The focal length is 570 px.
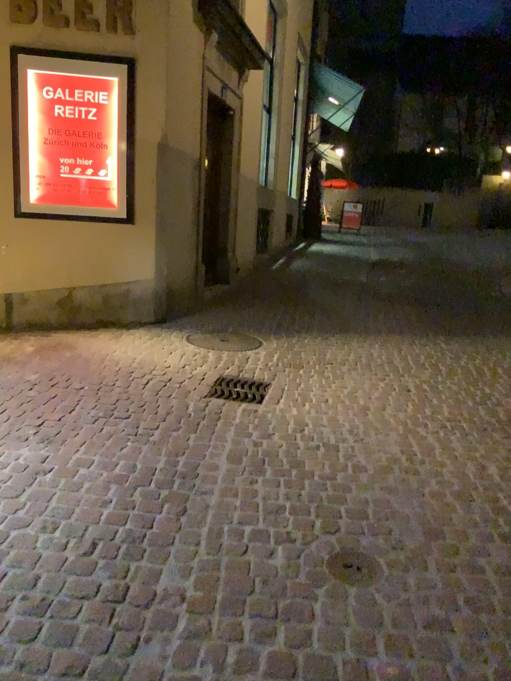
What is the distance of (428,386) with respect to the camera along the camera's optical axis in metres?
4.16

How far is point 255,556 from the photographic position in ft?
6.90

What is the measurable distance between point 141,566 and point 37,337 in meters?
3.34

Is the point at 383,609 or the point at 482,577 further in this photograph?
the point at 482,577

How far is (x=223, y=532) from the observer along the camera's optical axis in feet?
7.36

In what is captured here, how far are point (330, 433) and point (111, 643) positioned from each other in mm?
1853

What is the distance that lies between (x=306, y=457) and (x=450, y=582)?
3.46ft

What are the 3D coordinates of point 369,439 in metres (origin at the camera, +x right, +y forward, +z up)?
(0.65, 3.19, -0.60)

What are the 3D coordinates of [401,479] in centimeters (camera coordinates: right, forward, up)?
(71, 273, -71)

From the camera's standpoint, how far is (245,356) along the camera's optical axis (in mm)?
4719

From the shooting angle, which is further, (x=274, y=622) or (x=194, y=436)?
(x=194, y=436)

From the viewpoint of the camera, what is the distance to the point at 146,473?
264 cm

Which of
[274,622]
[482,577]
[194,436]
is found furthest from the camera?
[194,436]

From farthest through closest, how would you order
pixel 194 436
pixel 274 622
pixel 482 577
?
1. pixel 194 436
2. pixel 482 577
3. pixel 274 622

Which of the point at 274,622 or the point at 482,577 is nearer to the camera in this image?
the point at 274,622

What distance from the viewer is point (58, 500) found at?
2.34 meters

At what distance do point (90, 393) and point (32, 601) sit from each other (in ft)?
6.34

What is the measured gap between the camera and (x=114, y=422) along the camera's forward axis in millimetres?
3188

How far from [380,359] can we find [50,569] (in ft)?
11.3

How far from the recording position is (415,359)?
4.83m

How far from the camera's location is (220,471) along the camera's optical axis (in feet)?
9.00

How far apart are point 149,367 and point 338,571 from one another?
8.41 feet

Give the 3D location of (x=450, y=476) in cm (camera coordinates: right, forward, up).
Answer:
(96, 277, -70)
